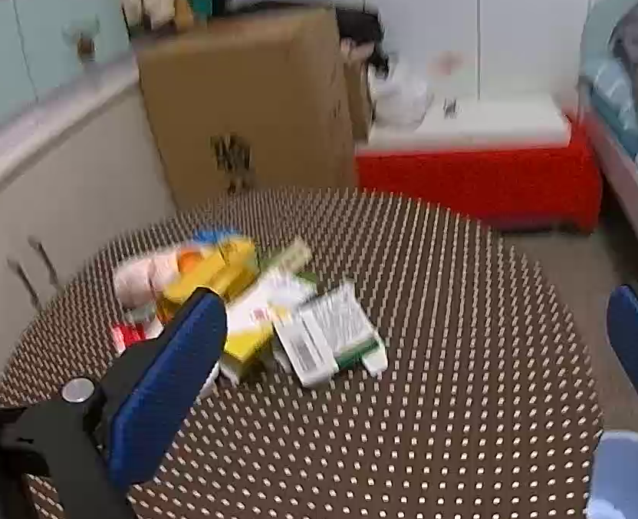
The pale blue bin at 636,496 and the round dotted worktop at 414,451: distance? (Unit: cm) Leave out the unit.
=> 70.6
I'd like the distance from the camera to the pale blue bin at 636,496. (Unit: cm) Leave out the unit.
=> 67.2
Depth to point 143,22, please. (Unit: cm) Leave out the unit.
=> 116.2
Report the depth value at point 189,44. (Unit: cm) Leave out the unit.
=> 102.2
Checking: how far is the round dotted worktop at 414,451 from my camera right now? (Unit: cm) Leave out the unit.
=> 31.4
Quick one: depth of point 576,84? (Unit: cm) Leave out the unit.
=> 144.5
